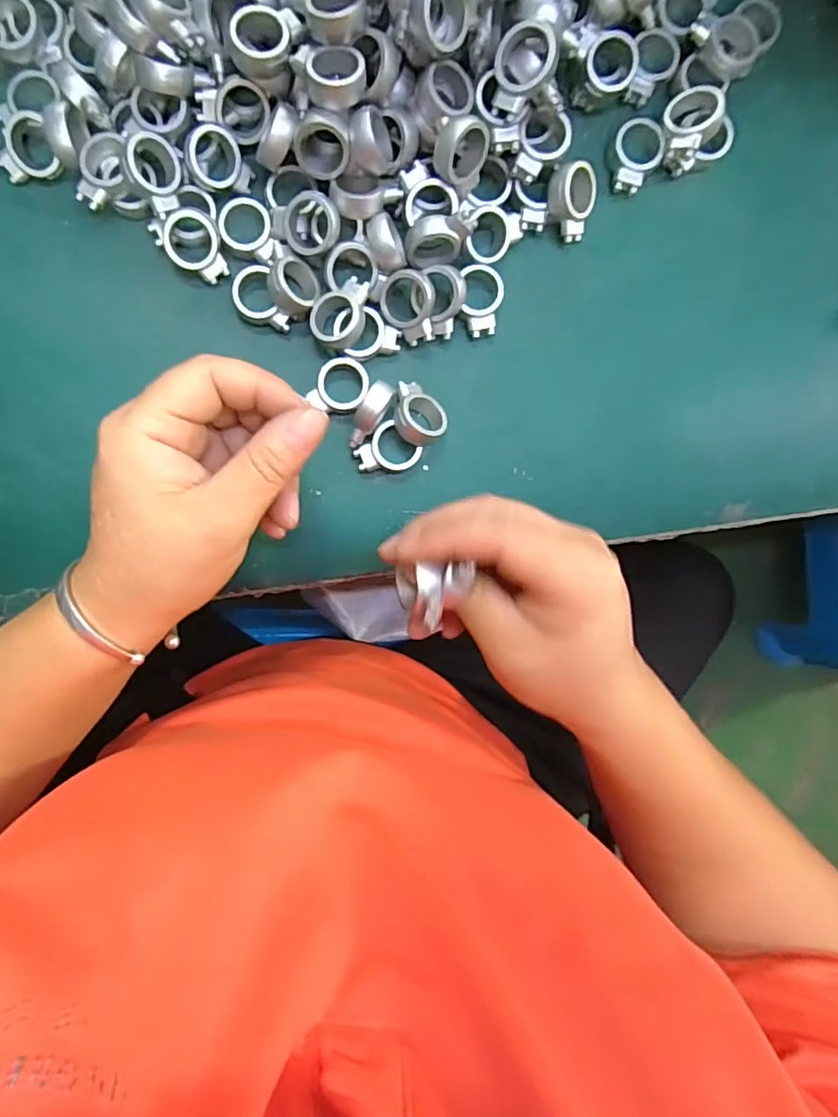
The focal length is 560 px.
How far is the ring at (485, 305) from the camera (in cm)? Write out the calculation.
Edge pixels: (483, 264), (480, 338)
Real span ~ 3.7 cm
Span in the image = sqrt((483 - 480)**2 + (338 - 264)**2) = 74 px
Distance from the camera = focal length * real span / span in the image = 560 * 3.7 / 74 = 28.0 cm
